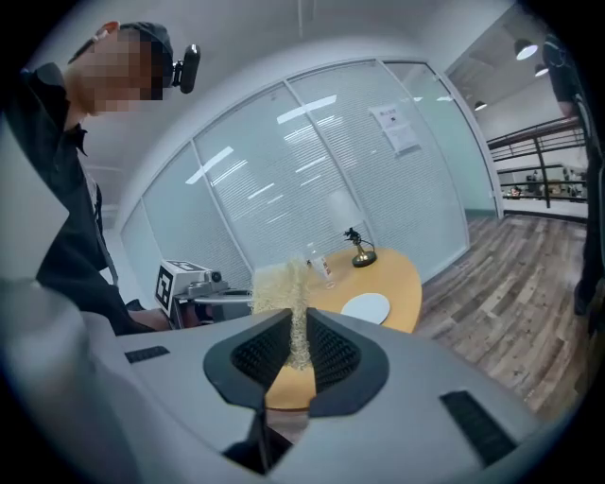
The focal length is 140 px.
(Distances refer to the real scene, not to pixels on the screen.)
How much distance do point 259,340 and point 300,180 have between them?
117.9cm

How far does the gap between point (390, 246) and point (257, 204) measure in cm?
121.1

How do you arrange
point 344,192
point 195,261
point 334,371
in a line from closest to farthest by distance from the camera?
1. point 334,371
2. point 344,192
3. point 195,261

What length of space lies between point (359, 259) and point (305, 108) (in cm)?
132.0

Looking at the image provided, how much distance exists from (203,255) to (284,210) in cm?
95.0

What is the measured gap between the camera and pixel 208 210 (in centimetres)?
118.6

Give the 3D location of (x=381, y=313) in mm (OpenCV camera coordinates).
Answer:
(223, 210, 353)

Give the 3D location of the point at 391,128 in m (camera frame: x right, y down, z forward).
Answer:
(0.791, -1.000, 0.960)

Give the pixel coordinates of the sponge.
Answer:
[283,289]

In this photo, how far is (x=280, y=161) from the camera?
1.09m

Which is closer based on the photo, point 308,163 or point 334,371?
point 334,371

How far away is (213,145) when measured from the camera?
108.3 centimetres

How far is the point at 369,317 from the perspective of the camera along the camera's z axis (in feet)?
1.20

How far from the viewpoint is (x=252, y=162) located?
1107 millimetres

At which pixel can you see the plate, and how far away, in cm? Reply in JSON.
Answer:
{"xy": [366, 307], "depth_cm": 40.7}

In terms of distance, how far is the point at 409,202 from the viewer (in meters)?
1.06

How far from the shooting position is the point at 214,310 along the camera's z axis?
0.16m

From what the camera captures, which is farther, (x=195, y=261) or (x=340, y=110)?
(x=195, y=261)

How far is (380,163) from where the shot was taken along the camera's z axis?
1.03m
